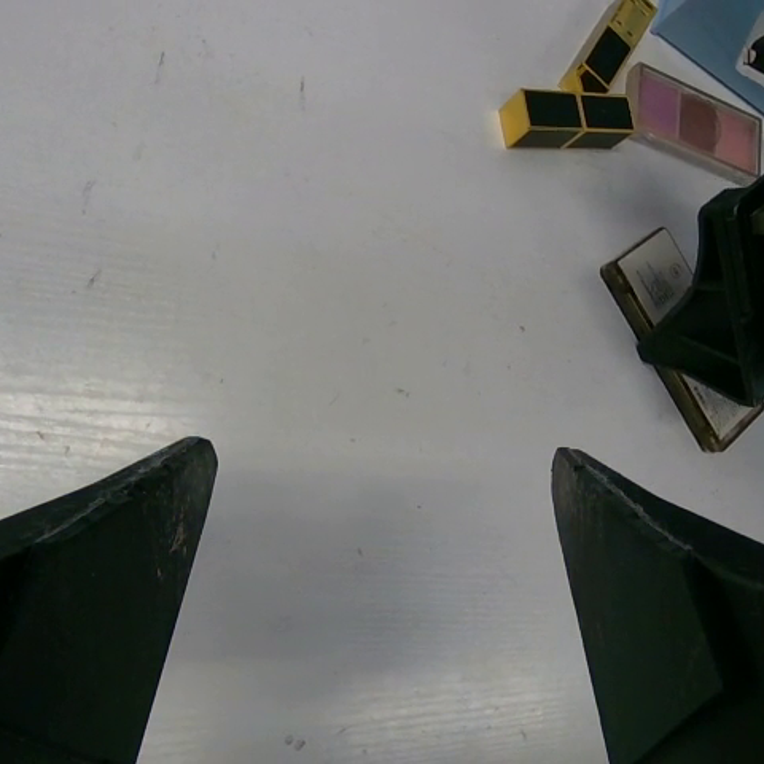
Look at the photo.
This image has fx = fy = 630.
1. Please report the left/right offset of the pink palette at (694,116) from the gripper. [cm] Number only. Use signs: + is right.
19
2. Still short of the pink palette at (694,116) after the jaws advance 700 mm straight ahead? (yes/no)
No.
